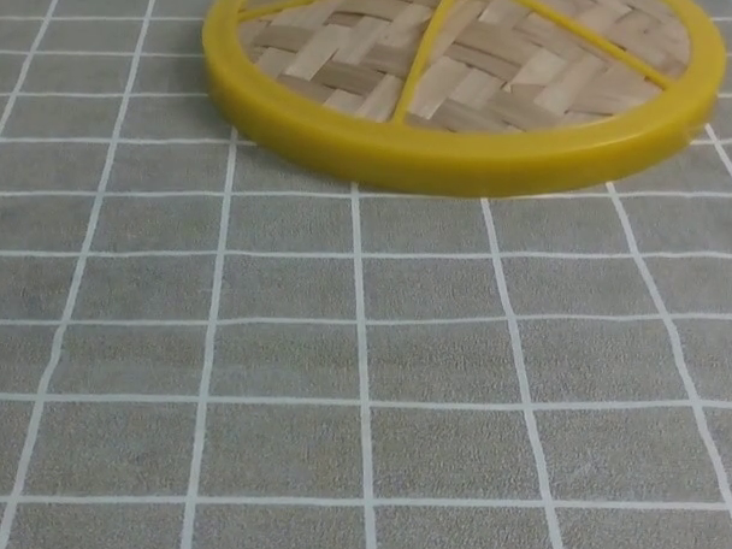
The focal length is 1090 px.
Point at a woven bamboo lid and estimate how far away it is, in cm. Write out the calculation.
Location: (556, 48)
Opposite edges: (246, 50), (690, 50)
Span in pixels = 690 - 246 = 444 px
True span ≈ 18.7 cm
Distance from the camera = focal length · true span / span in pixels = 1090 · 18.7 / 444 = 45.9 cm
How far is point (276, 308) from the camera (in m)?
0.366
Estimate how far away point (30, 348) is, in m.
0.352
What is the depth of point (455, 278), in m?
0.378
